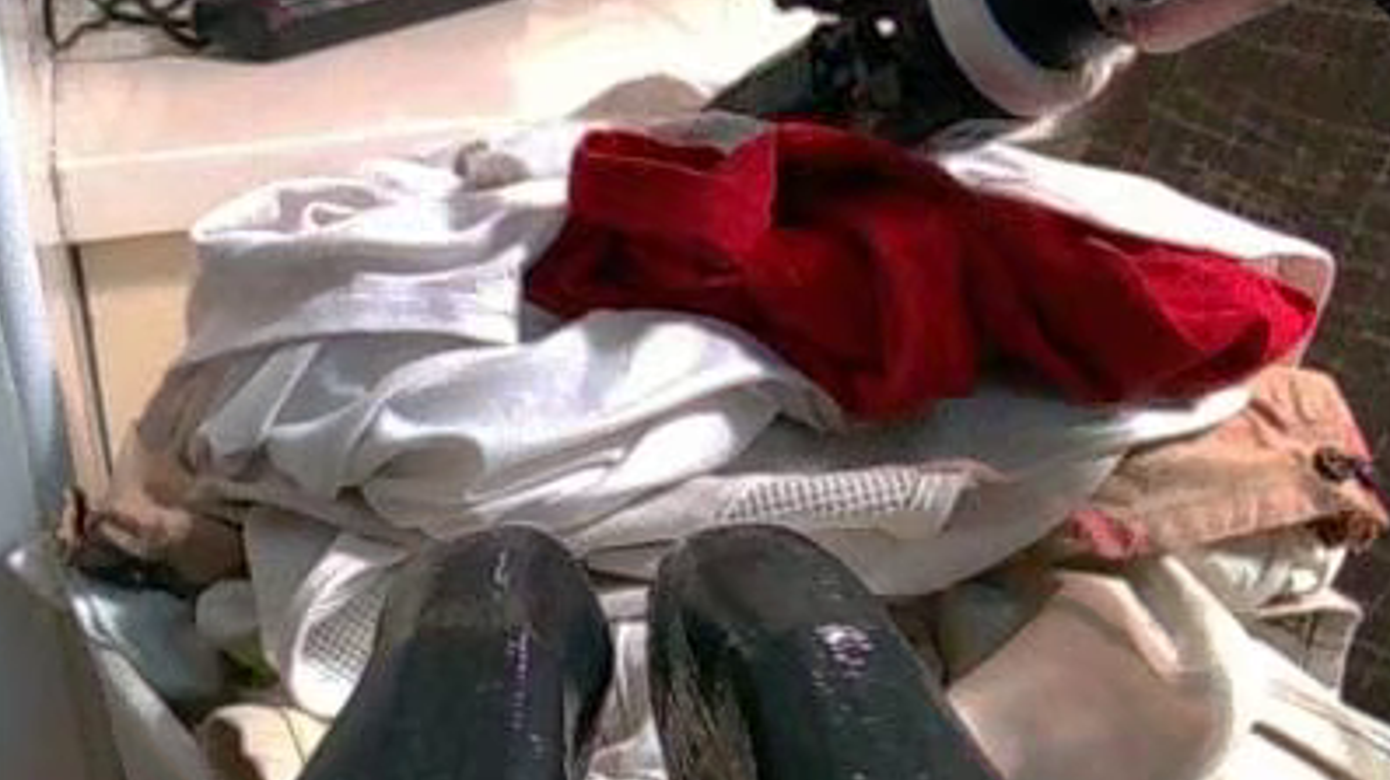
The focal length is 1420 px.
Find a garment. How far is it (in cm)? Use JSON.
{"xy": [908, 281], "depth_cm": 34.4}
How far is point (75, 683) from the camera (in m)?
0.424
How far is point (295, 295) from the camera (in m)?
0.365
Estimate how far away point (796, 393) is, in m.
0.346
